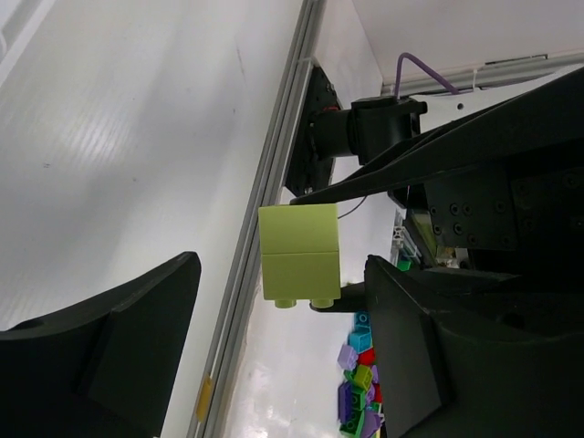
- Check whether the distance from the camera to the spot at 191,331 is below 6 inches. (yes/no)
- No
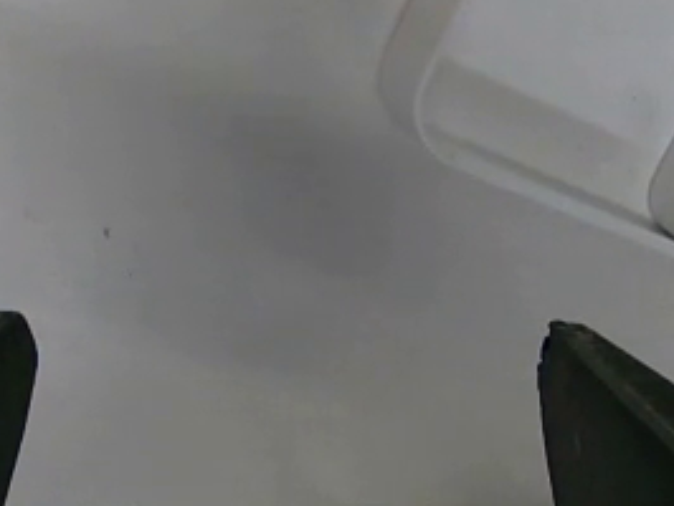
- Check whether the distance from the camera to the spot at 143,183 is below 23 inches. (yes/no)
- Yes
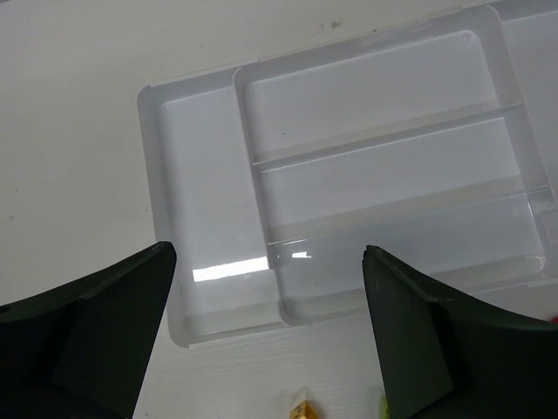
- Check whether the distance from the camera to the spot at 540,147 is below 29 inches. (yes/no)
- Yes
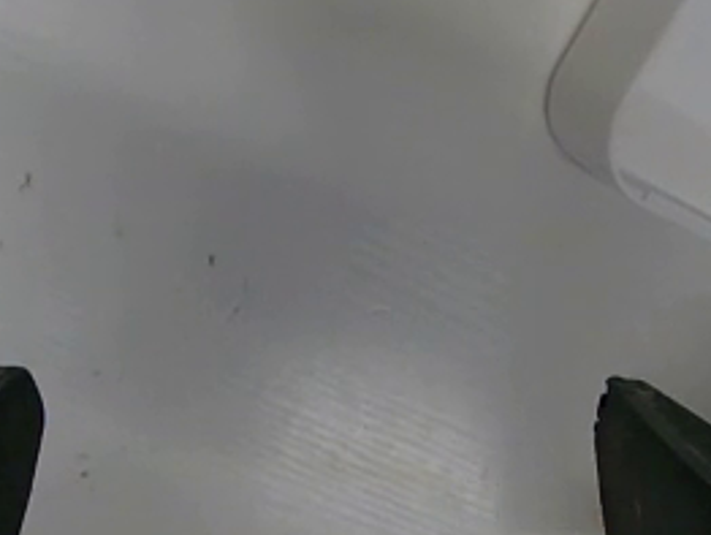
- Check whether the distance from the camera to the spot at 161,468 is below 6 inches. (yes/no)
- No
